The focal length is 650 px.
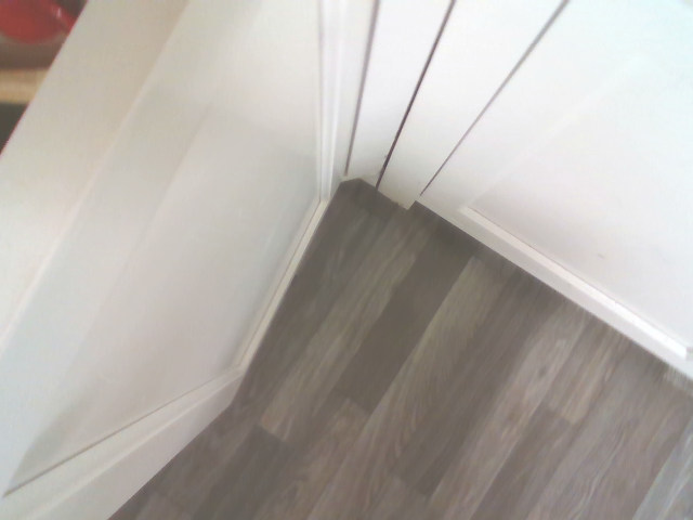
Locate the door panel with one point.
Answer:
(162,272)

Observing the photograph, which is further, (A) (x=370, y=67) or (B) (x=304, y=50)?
(A) (x=370, y=67)

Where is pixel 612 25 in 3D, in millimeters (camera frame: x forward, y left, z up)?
(357, -142, 124)

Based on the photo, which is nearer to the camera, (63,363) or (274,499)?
(63,363)

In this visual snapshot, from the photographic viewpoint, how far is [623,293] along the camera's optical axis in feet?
2.52

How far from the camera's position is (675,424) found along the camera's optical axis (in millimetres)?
939

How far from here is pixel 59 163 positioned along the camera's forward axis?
0.448 ft

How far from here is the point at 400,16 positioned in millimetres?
437

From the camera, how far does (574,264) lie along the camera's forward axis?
0.77 m

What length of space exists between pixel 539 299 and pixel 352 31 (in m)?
0.64

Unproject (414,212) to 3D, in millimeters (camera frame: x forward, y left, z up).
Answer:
(942, -95, 60)

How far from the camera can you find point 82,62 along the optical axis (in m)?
0.14

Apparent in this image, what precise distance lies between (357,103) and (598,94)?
0.759 ft

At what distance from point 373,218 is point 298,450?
0.34 meters

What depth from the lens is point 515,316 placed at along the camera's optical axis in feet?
3.07

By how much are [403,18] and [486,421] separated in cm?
63.9

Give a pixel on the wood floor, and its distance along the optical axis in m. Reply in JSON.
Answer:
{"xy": [433, 367], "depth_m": 0.924}

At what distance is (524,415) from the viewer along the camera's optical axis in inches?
36.41

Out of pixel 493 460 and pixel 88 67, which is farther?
pixel 493 460
